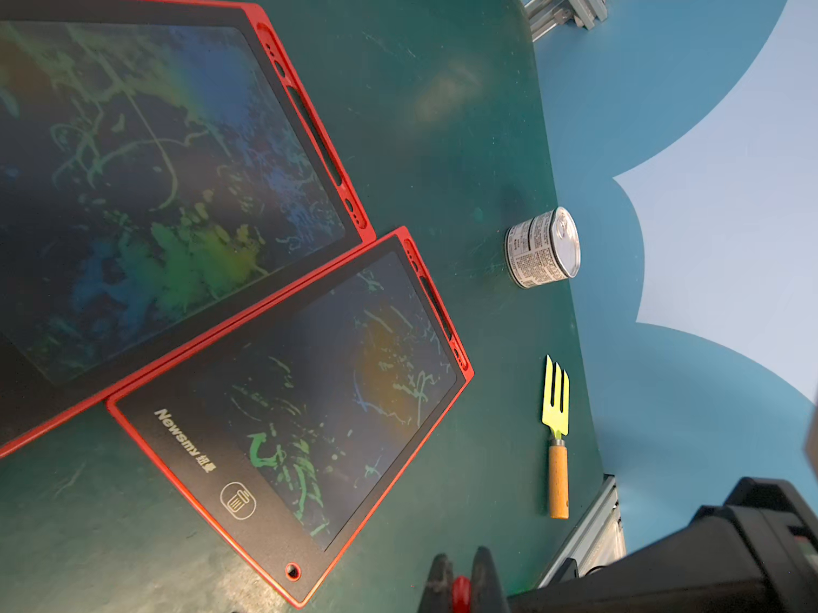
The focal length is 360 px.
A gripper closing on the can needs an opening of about 9 cm.
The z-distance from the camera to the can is 38 cm.
